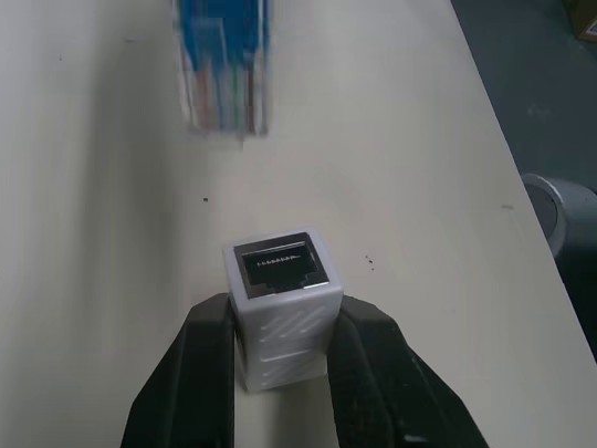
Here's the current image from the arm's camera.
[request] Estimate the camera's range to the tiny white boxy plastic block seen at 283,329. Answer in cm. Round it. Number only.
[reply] 9
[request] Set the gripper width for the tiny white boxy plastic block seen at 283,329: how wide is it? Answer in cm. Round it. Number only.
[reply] 2
